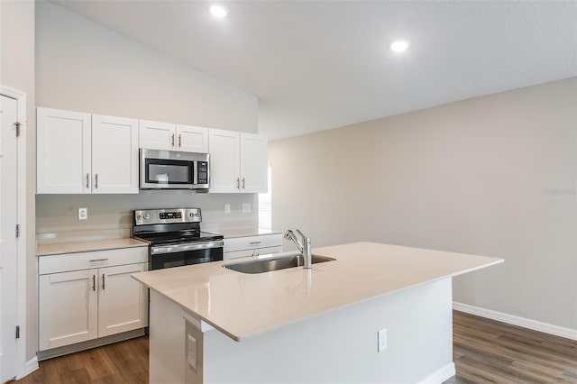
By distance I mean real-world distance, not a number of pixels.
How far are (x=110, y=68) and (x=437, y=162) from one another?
145 inches

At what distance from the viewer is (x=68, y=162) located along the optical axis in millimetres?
3021

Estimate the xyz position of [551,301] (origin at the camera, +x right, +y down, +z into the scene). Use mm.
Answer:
(2429, 1013, 3279)

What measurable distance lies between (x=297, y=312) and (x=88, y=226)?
2855mm

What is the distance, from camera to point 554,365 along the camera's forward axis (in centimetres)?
269

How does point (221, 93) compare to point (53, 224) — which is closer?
point (53, 224)

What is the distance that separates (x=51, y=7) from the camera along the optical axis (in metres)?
3.22

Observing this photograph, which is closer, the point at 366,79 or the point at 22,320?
the point at 22,320

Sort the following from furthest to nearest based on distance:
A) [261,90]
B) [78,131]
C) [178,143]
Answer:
[261,90] > [178,143] > [78,131]

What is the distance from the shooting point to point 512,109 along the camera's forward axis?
353 centimetres

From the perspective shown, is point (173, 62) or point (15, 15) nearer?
point (15, 15)

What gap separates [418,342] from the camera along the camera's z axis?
7.57ft

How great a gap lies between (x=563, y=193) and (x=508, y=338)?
140 cm

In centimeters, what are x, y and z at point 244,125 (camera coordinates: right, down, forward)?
(-56, -85, 453)

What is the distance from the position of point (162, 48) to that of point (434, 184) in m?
3.40

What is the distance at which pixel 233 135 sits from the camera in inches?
162

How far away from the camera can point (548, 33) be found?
2605 mm

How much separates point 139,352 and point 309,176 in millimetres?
3900

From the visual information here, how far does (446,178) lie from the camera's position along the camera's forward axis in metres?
4.07

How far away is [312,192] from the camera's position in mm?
6051

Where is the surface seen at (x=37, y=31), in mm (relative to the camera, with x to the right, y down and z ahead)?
(-2227, -1427, 3146)

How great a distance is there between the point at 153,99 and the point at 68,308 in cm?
218

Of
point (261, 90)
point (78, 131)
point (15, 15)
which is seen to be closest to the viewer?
point (15, 15)
